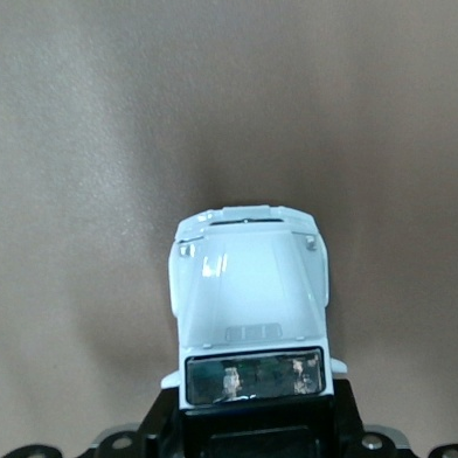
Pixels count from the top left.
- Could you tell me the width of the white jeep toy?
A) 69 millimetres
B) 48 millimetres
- B)
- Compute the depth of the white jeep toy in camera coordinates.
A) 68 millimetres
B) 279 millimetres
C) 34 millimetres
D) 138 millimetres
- D)
